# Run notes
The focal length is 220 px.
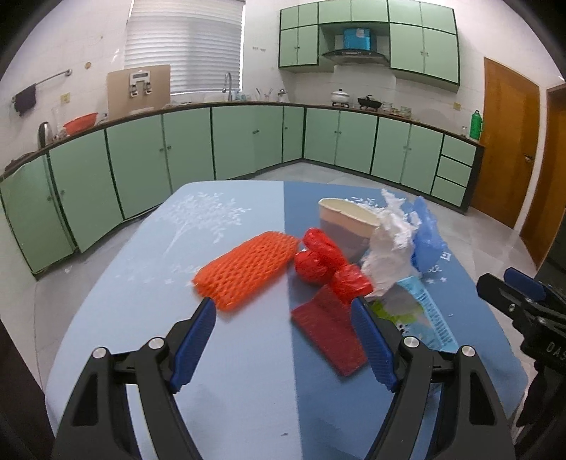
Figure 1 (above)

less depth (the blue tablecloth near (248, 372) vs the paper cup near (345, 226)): the blue tablecloth
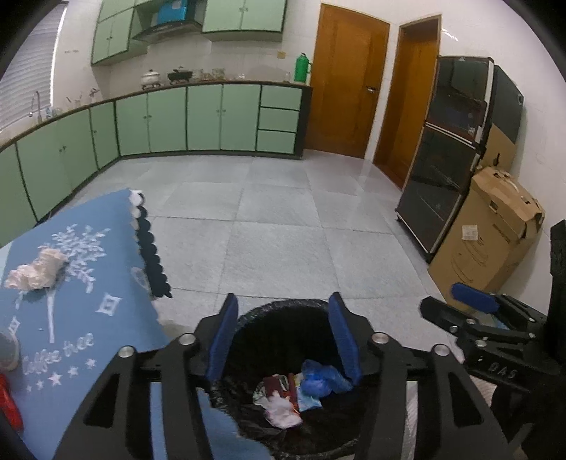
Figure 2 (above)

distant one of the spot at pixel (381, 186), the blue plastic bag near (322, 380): the spot at pixel (381, 186)
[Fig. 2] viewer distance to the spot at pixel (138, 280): 20 centimetres
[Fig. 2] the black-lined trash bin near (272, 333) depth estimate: 44 centimetres
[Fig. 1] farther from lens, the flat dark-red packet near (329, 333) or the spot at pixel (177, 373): the flat dark-red packet near (329, 333)
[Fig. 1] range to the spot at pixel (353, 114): 199 centimetres
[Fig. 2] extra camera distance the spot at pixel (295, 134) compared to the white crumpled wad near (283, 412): 150 centimetres
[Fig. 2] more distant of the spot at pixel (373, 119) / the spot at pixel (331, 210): the spot at pixel (373, 119)
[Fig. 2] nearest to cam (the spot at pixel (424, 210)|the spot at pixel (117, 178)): the spot at pixel (424, 210)
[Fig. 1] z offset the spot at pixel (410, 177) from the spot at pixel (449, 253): 162 centimetres
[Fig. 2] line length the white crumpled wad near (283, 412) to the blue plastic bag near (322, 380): 13 centimetres
